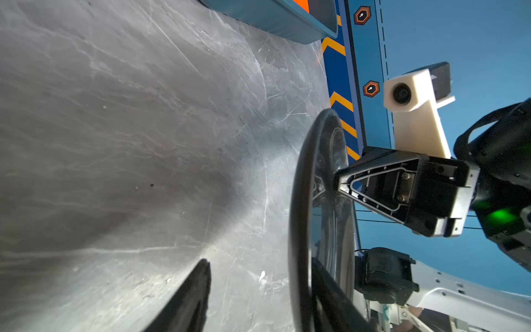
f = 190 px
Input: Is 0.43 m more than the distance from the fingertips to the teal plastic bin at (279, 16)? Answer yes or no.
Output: yes
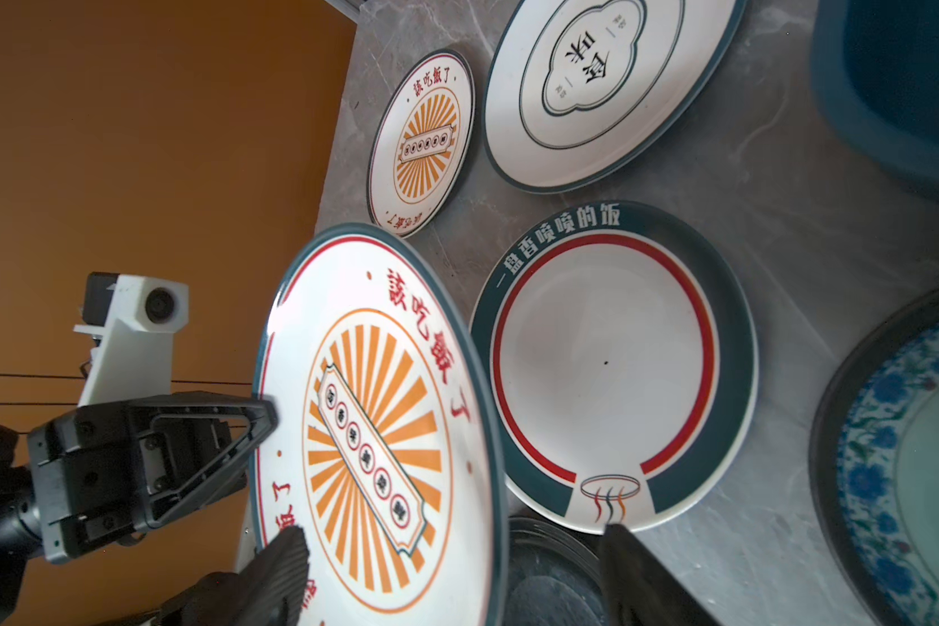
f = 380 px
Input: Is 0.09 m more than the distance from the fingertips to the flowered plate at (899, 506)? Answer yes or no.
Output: no
